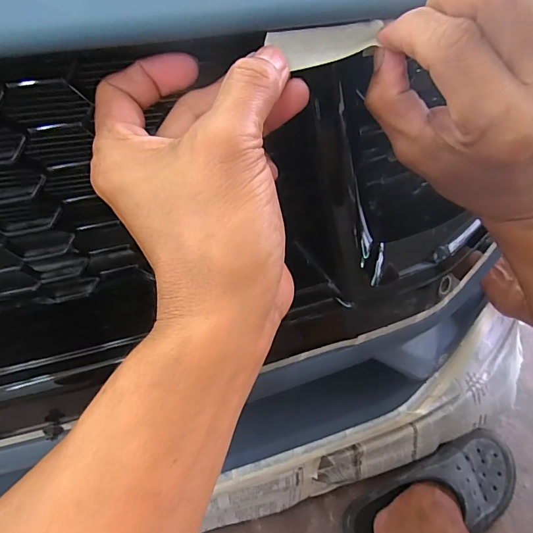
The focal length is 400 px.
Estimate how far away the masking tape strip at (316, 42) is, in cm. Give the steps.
Edges: (263, 43), (381, 30)
Physical size ≈ 5.5 cm
Size in pixels = sqrt((381 - 263)^2 + (43 - 30)^2) = 119 px
Distance from the camera = focal length * physical size / size in pixels = 400 * 5.5 / 119 = 18.5 cm
